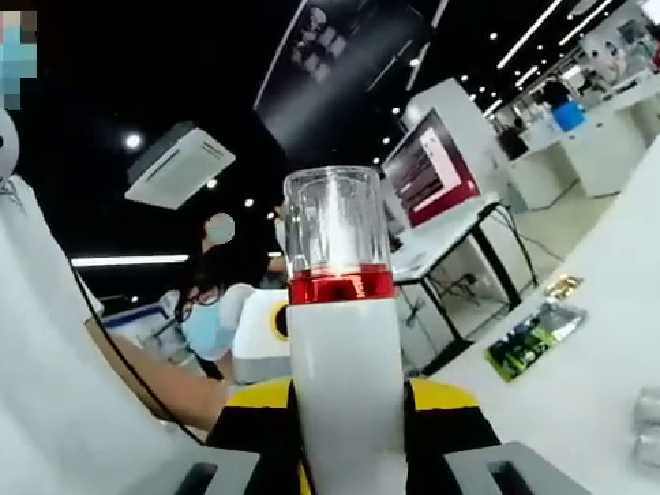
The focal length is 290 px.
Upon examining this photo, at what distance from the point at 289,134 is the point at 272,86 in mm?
173

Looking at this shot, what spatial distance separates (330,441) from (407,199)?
0.806 meters

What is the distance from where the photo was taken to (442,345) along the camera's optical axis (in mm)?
1745

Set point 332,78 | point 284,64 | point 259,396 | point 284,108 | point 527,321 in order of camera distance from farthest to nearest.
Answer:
point 284,108 > point 284,64 > point 332,78 > point 527,321 > point 259,396

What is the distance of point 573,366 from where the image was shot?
0.226 meters

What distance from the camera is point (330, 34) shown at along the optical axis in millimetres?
567

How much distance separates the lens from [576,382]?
203 mm

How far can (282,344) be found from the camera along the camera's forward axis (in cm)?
17.9

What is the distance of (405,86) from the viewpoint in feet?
13.560

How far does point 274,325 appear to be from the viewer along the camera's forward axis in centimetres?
18.3

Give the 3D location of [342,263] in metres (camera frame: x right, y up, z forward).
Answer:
(0.004, -0.005, 0.091)

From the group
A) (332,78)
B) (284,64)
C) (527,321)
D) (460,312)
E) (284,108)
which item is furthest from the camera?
(460,312)

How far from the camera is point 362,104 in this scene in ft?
2.100

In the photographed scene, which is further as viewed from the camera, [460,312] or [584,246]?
[460,312]

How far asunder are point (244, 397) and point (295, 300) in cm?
3.9

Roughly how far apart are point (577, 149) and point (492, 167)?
76.19 inches

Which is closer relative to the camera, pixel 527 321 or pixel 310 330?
pixel 310 330

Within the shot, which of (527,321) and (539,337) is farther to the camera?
(527,321)

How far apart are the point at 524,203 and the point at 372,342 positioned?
14.295ft

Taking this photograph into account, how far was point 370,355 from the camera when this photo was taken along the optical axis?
0.086m

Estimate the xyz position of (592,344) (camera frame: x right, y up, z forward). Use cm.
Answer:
(31.6, -11.7, 22.5)

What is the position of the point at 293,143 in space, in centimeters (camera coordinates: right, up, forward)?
(-11.8, 33.0, 87.5)

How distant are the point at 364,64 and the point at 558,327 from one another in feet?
2.110
